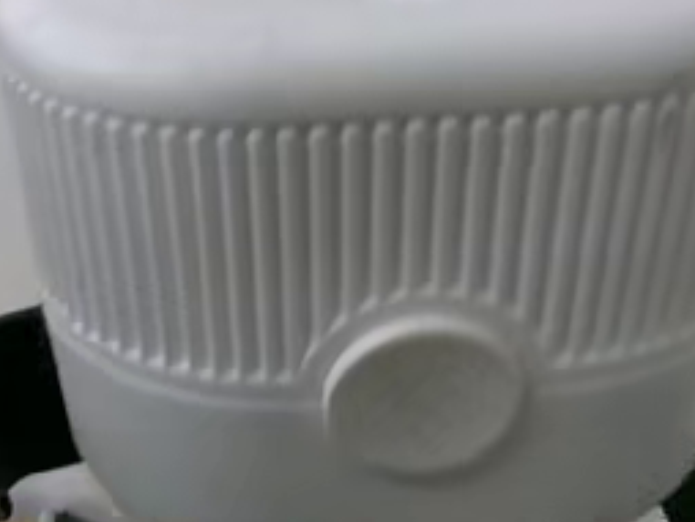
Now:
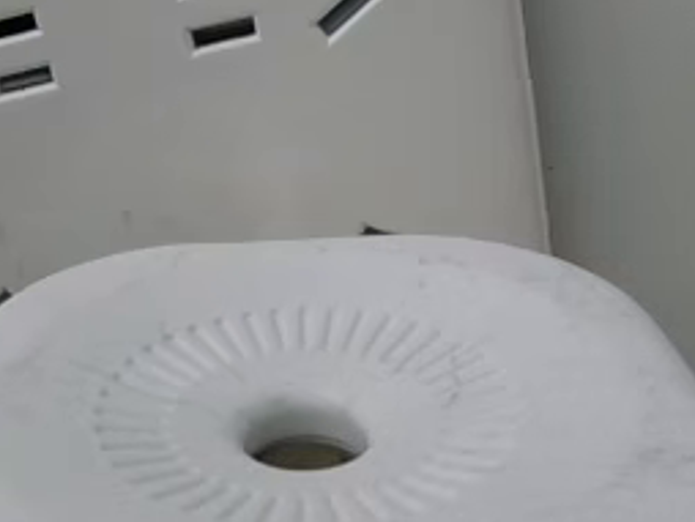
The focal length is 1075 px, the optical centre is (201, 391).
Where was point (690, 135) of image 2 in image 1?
out of view
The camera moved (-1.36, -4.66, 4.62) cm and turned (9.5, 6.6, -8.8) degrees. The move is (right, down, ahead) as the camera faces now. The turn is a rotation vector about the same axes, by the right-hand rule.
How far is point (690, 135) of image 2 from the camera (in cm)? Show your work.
Same point in image 1: out of view, so can't triangulate
Depth ≈ 13.4 cm
